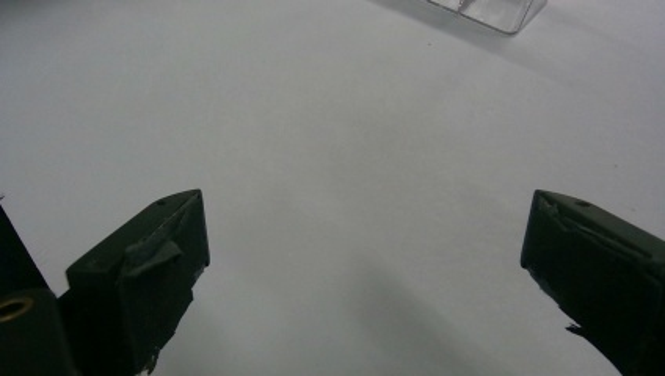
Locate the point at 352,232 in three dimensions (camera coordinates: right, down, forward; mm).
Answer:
(10, 22, 167)

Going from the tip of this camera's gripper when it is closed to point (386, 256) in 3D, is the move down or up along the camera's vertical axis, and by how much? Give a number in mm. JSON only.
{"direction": "down", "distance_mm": 26}

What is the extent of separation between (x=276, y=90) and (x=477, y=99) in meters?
0.124

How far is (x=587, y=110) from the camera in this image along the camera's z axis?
0.653ft

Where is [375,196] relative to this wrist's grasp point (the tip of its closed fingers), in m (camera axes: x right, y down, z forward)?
(0.014, -0.002, 0.064)

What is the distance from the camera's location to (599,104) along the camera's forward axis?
20.1 cm

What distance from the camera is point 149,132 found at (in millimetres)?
204

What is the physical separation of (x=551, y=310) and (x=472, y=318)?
0.034 meters

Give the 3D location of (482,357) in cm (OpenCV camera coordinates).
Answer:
(6.1, 6.9, 13.7)

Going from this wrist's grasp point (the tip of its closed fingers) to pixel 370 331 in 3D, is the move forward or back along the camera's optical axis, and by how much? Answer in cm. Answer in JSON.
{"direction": "forward", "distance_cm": 3.1}

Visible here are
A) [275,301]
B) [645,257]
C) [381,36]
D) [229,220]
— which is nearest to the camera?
[645,257]

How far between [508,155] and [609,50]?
0.393 ft

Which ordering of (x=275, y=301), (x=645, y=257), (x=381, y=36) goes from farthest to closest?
(x=381, y=36)
(x=275, y=301)
(x=645, y=257)

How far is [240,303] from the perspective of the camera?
151 mm

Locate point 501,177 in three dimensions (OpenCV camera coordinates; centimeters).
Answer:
(8.9, -0.5, 17.9)

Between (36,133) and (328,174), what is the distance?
181 mm

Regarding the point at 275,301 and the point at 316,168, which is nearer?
the point at 275,301

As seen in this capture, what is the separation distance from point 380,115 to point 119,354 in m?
0.174

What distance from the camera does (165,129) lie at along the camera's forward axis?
0.205 meters

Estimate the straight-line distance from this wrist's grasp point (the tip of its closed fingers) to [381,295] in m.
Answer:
0.058

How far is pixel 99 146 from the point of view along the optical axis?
0.200 meters

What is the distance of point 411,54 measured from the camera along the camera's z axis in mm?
229

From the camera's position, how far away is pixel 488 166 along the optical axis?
182mm

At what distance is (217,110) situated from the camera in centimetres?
21.0

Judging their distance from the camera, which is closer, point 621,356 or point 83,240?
point 621,356

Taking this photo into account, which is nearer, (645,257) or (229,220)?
(645,257)
